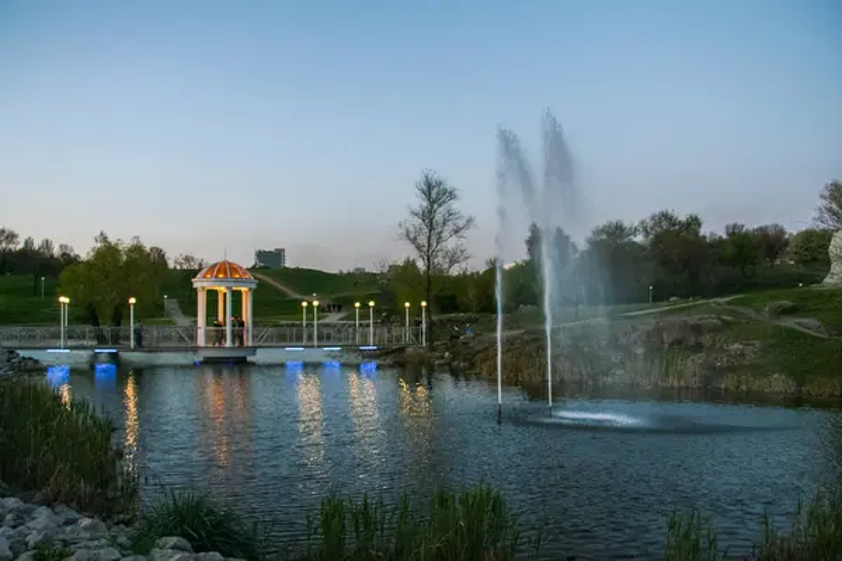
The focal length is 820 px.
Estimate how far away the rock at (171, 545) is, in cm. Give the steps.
Endpoints: (154, 545), (193, 548)
Actual size ≈ 38.2 cm
Apparent size = sqrt((193 - 154)^2 + (548 - 545)^2) = 39 px
Distance from the camera = focal length * actual size / apparent size = 820 * 38.2 / 39 = 803.2 cm
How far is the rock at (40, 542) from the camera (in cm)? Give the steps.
Endpoints: (26, 544), (51, 536)
Actual size ≈ 25.5 cm
Apparent size = sqrt((51 - 26)^2 + (544 - 536)^2) = 26 px
Distance from the camera = focal length * actual size / apparent size = 820 * 25.5 / 26 = 804.2 cm
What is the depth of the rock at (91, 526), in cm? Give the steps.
Endpoints: (77, 522), (107, 530)
Actual size ≈ 34.6 cm
Apparent size = sqrt((107 - 77)^2 + (530 - 522)^2) = 31 px
Distance from the camera = focal length * actual size / apparent size = 820 * 34.6 / 31 = 915.2 cm
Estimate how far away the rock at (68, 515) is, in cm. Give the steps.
Endpoints: (53, 509), (80, 518)
Actual size ≈ 35.7 cm
Apparent size = sqrt((80 - 53)^2 + (518 - 509)^2) = 28 px
Distance from the camera = focal length * actual size / apparent size = 820 * 35.7 / 28 = 1045.5 cm
